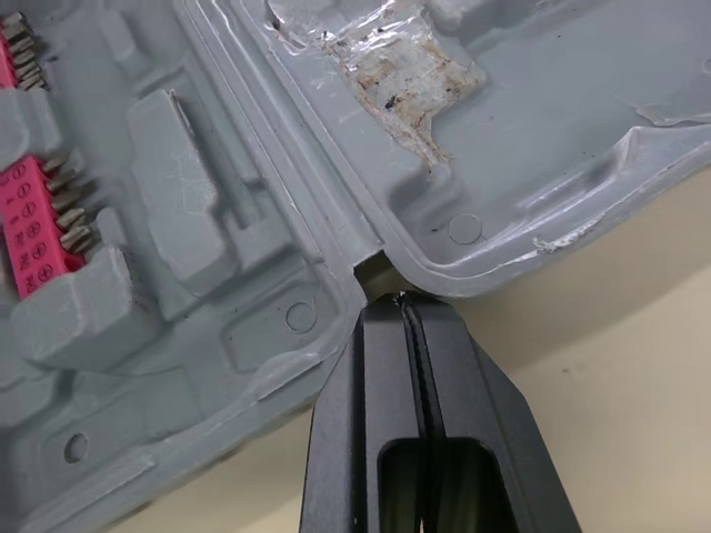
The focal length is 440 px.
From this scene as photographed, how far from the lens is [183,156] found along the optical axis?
0.121 meters

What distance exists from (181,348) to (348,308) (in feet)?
0.180

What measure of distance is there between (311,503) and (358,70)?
0.378 feet

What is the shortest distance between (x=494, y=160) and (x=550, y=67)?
32 mm

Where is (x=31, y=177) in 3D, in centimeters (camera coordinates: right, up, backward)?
(-9.6, 2.6, -12.9)

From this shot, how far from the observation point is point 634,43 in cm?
11.3

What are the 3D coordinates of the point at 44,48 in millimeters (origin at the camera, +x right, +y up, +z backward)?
(-120, 85, -169)

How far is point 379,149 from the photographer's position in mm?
105

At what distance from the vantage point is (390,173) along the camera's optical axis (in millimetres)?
103

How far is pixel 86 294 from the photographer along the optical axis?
114 millimetres

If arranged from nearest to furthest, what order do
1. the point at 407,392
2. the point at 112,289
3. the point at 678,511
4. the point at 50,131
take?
the point at 407,392 → the point at 678,511 → the point at 112,289 → the point at 50,131

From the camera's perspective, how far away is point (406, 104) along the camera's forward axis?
0.124 metres

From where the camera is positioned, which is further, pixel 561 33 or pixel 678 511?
pixel 561 33

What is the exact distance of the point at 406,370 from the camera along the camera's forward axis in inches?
2.68

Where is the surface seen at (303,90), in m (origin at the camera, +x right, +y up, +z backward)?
(-0.013, 0.046, -0.114)

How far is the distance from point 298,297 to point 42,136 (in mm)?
99

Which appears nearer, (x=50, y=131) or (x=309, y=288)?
(x=309, y=288)

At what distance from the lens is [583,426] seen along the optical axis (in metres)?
0.095

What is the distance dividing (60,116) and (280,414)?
0.128m

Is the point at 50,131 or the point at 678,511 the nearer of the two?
the point at 678,511

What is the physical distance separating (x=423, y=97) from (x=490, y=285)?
0.219 ft

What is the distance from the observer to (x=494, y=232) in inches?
4.11

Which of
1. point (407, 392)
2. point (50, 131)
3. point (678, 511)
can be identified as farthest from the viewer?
point (50, 131)
